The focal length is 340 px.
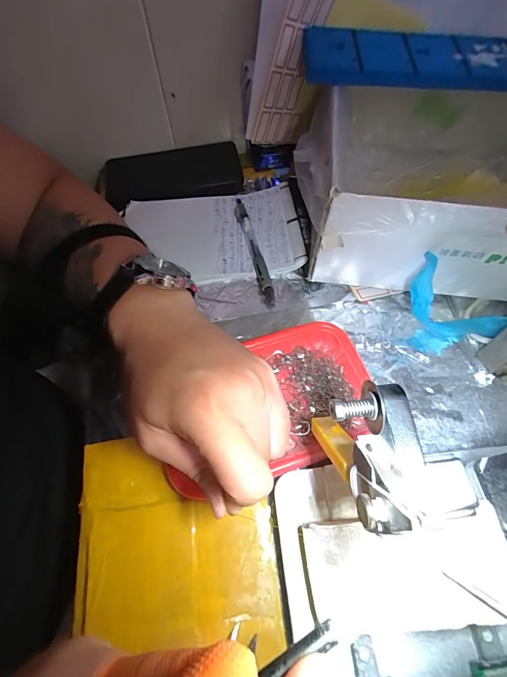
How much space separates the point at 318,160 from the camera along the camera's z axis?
0.881ft

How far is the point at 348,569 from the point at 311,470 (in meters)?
0.061

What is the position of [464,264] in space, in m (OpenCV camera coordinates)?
(0.173, -0.060, 0.281)

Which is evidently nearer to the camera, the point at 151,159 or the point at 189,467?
the point at 189,467

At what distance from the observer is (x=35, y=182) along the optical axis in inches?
11.88

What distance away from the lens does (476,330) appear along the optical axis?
308mm

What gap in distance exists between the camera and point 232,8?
283 millimetres

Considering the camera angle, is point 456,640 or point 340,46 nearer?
point 456,640

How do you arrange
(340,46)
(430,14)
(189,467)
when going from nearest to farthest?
1. (189,467)
2. (340,46)
3. (430,14)

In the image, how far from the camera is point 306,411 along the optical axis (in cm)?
27.5

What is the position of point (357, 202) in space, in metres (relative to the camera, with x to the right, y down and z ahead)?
(0.072, -0.094, 0.237)

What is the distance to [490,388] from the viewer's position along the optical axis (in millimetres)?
290

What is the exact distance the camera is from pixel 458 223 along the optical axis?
24.1cm

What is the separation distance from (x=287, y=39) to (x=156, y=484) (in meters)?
0.401

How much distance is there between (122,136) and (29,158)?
0.192 meters

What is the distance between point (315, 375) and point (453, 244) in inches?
5.79

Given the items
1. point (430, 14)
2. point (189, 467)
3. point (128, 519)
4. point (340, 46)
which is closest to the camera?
point (189, 467)

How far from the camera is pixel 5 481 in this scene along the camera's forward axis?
0.272 meters

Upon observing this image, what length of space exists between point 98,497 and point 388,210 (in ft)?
0.960

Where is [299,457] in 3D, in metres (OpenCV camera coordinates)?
(0.034, 0.087, 0.249)

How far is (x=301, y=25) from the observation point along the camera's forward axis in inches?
11.83

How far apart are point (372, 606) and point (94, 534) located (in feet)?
0.611
